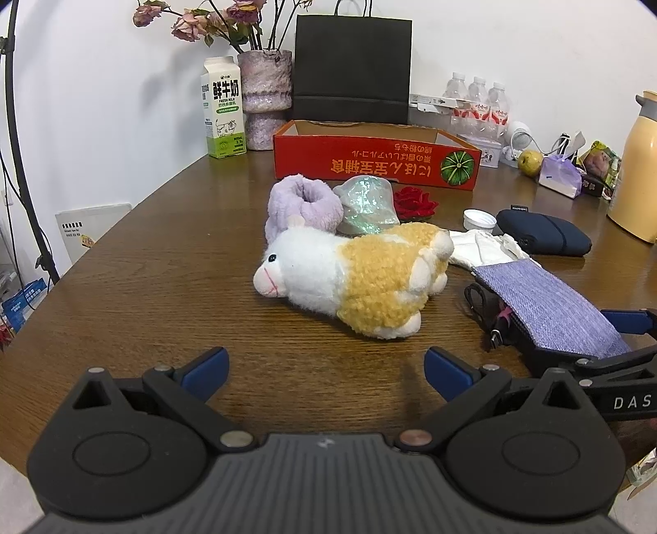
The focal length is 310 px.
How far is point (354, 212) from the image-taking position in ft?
0.86

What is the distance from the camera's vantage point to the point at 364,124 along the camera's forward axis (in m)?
0.61

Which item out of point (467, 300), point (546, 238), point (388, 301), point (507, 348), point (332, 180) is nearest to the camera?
point (388, 301)

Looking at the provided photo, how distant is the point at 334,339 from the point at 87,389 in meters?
0.15

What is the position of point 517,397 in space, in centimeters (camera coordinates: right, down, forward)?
(6.1, 4.0, 8.0)

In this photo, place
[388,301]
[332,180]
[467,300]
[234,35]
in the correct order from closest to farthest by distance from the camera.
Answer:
1. [388,301]
2. [467,300]
3. [332,180]
4. [234,35]

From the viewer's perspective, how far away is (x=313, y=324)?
0.673 feet

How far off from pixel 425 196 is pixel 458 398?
0.29 meters

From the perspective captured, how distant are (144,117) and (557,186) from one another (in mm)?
1093

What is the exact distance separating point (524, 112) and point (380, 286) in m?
0.89

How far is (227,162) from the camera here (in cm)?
57.1

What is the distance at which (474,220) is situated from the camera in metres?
0.32

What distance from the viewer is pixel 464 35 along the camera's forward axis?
22.22 inches

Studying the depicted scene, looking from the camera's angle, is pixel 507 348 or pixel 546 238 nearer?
pixel 507 348

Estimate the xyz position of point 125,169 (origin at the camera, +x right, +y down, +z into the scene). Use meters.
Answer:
(-0.638, -0.328, 0.773)

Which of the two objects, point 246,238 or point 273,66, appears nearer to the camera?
point 246,238

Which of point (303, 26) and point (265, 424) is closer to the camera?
point (265, 424)

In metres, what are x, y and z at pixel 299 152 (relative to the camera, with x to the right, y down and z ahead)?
(-0.043, -0.181, 0.432)

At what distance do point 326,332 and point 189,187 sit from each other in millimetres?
380

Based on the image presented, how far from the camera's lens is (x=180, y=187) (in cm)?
44.7

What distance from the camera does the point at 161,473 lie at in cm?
4.3

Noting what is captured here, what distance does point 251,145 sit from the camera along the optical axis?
0.66m

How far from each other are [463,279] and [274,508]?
0.25 m
